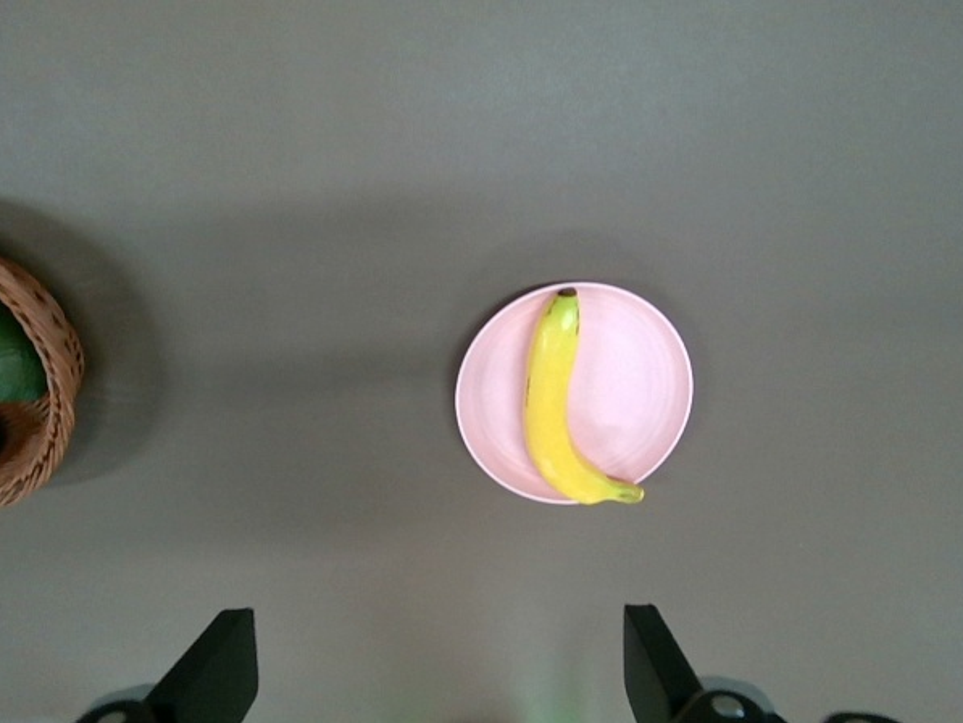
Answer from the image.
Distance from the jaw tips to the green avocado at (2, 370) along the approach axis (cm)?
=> 29.5 centimeters
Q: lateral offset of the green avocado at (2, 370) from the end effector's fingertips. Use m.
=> Left 0.335 meters
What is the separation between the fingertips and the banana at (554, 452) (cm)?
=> 36.3 centimeters
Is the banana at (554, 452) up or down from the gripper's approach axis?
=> Down
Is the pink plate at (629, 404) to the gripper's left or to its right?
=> Right
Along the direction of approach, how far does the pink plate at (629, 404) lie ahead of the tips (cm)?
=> 37.5 centimeters
